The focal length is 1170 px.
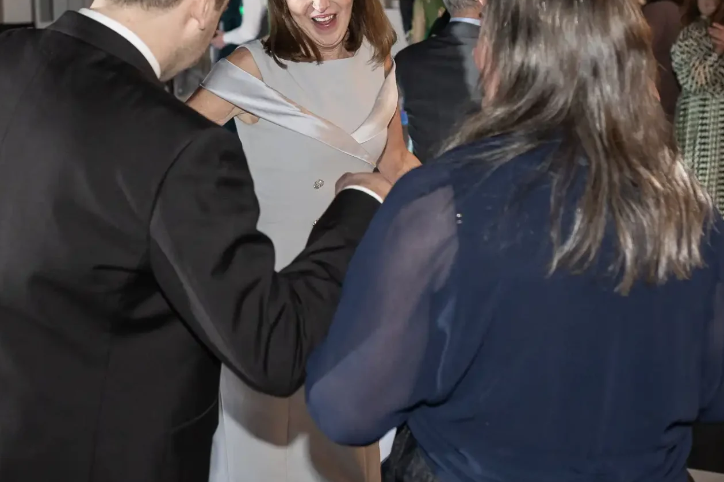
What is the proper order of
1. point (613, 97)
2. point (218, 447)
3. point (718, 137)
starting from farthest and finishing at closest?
1. point (718, 137)
2. point (218, 447)
3. point (613, 97)

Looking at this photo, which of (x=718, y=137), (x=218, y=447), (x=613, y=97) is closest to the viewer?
(x=613, y=97)

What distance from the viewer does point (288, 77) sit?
7.52 ft

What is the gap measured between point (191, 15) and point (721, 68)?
3478 millimetres

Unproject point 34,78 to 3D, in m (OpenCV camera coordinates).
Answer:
(-0.38, -0.19, 1.35)

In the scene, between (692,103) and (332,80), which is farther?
(692,103)

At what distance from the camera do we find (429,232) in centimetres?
119

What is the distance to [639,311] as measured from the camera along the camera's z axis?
1.23 metres

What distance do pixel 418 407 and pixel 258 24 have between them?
249 inches

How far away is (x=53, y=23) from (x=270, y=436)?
100 centimetres

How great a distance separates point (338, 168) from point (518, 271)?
1.12 meters

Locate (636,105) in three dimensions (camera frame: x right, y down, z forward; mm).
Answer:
(285, -141, 1220)

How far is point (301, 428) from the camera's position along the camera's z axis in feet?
7.31

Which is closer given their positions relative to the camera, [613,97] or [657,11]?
[613,97]

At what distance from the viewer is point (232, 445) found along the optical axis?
2189mm

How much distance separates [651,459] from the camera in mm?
1296

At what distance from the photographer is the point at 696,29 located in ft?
14.8

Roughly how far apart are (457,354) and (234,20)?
681 centimetres

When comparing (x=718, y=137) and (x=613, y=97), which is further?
(x=718, y=137)

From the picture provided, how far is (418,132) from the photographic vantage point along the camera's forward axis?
2.87m

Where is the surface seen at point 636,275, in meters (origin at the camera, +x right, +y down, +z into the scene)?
(0.28, 0.03, 1.20)

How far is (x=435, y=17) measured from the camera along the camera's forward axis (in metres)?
6.98

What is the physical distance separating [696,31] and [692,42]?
1.8 inches
